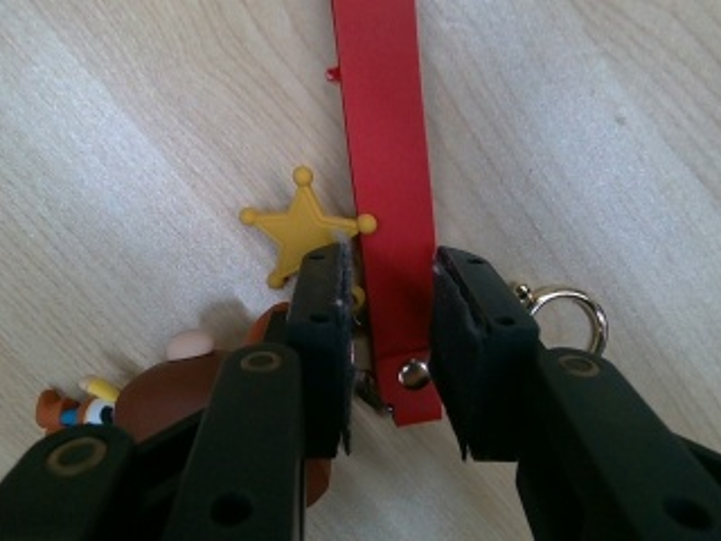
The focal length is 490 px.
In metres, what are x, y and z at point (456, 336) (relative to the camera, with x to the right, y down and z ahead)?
(0.016, 0.011, 0.082)

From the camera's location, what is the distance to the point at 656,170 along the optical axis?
4.49 inches

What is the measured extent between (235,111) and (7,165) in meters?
0.05

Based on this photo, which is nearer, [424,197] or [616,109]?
[424,197]

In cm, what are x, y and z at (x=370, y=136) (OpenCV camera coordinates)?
(0.2, -2.4, 8.7)

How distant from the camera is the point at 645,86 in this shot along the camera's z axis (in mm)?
111

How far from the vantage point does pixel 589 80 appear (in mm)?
111

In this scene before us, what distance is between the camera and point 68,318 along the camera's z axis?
0.12 meters

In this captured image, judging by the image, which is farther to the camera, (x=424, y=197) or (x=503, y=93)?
(x=503, y=93)

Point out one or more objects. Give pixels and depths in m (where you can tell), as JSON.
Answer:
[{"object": "yellow star charm", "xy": [303, 231], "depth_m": 0.111}, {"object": "metal ring", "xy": [564, 307]}]

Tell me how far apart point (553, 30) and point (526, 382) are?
80 mm

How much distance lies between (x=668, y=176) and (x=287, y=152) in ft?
0.29

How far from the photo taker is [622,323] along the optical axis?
11.9 cm

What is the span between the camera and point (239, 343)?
118mm

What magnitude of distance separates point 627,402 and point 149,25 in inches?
4.58

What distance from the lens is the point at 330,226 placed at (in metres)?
0.10

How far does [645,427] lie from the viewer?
6.0 cm
